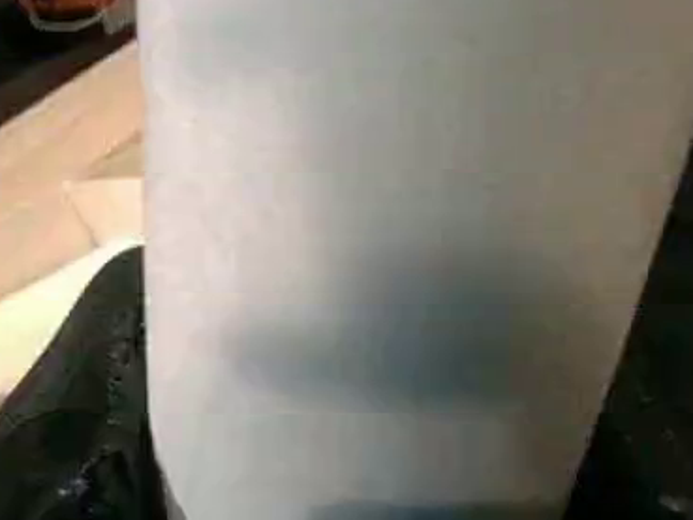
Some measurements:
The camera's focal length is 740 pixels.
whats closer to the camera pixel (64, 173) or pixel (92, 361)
Pixel (92, 361) is closer to the camera.
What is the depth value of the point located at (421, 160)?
The depth is 0.046 metres.
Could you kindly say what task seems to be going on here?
It isn't clear from this view.
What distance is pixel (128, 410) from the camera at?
0.067 metres.
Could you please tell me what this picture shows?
The picture shows a blurry close-up of a pale, smooth surface with soft bluish-grey dark patches, with black shapes on either side of it.
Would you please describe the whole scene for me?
A pale greyish-white surface with blurry dark patches fills most of the view. Black shapes sit at the lower left and along the right side, and a light, wood-coloured surface is visible on the left. Part of an orange-red object shows in the top left corner.
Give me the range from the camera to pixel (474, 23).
That's 0.042 metres.
